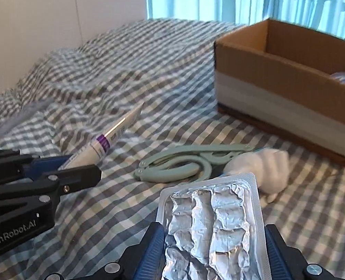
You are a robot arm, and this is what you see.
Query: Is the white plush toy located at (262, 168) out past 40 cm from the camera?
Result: No
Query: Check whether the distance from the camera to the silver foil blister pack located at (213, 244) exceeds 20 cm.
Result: No
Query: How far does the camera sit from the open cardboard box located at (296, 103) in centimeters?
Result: 19.9 cm
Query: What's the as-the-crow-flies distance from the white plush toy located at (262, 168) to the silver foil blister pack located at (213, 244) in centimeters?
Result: 10.5 cm
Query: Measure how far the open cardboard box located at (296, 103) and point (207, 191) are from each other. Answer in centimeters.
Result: 15.1 cm
